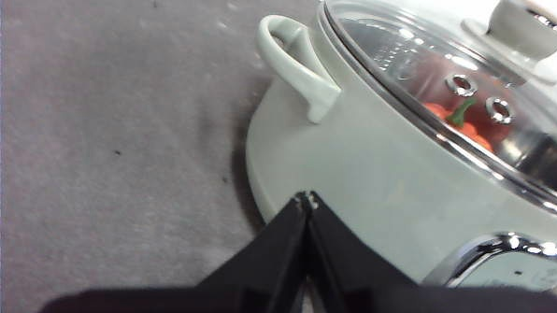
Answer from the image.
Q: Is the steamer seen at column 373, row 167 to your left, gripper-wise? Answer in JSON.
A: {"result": false}
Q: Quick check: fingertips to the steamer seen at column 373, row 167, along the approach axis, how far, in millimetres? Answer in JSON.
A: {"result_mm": 71}
